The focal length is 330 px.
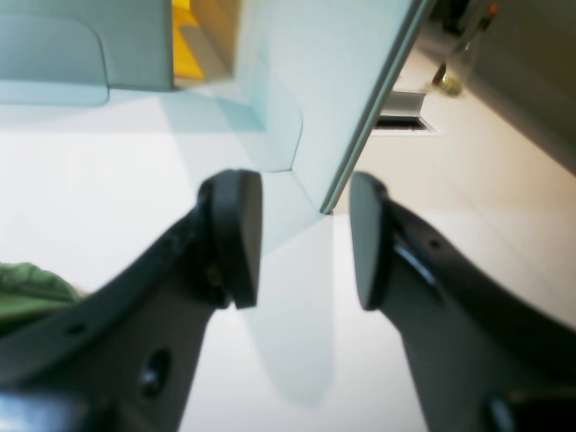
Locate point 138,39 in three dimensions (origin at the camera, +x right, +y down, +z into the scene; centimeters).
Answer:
(-23.3, -27.6, 52.5)

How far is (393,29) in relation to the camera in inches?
12.17

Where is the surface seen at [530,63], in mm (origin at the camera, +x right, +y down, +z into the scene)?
(754, -475, 976)

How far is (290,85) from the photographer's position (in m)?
0.493

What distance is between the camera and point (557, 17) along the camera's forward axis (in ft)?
2.928

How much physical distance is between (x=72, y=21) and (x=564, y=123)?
1.233 m

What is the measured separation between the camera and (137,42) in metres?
0.529

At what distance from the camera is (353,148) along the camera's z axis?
0.404 metres

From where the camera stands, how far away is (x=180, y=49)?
2.387ft

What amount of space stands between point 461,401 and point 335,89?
0.391 meters

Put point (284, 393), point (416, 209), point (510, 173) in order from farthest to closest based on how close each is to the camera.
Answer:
point (510, 173) → point (416, 209) → point (284, 393)

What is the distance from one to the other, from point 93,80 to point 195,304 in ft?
1.956

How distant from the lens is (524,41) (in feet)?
3.199

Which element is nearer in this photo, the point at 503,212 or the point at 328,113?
the point at 328,113

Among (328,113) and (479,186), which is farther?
(479,186)

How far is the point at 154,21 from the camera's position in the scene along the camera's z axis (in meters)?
0.513

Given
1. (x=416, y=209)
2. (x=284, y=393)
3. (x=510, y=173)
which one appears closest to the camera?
(x=284, y=393)

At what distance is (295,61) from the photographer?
467 millimetres

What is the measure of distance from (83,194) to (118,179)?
0.151 feet

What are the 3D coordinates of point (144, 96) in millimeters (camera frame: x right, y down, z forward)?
(-245, -207, 580)

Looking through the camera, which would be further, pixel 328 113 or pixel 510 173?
pixel 510 173

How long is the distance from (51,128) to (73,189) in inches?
5.00

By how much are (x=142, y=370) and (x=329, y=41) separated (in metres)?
0.415
